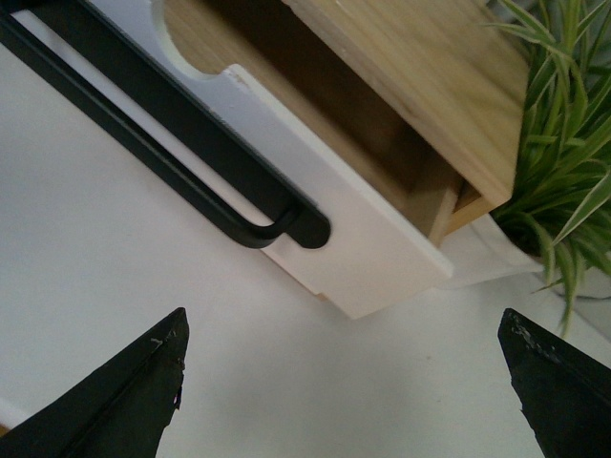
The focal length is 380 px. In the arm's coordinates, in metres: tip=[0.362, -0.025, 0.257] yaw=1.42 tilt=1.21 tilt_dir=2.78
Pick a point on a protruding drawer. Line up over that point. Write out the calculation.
Protruding drawer: at (368, 253)
Spot straight below the gripper: (150, 432)
Offset right in the image ≈ 0.054 m
Offset up in the image ≈ 0.065 m
Image right, in the arm's axes = (cos(yaw), sin(yaw)) = (cos(1.42), sin(1.42)) = (0.150, 0.989)
Image up, in the arm's axes = (-sin(yaw), cos(yaw)) = (-0.989, 0.150)
Move = offset right × image right + offset up × image up = 0.054 × (0.150, 0.989) + 0.065 × (-0.989, 0.150) = (-0.056, 0.063) m
Target = tip + move = (0.362, -0.025) + (-0.056, 0.063) = (0.306, 0.038) m
Length of the move = √((-0.056)² + 0.063²) = 0.084 m
Lined up to begin with (within 0.02 m)? 0.084 ≥ 0.02, so no
